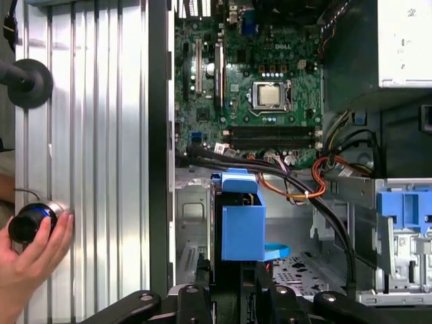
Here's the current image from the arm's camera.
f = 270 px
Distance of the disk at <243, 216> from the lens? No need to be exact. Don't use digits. Five inches
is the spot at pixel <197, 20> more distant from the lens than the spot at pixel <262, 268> Yes
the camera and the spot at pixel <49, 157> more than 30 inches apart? No
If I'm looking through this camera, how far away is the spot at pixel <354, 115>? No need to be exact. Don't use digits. Eighteen inches
